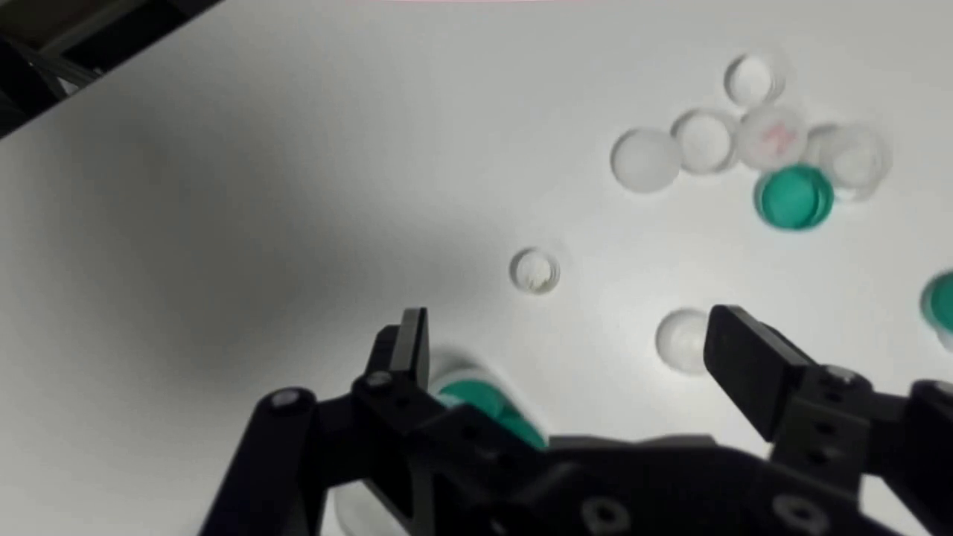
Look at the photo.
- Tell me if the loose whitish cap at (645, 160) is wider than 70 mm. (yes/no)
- No
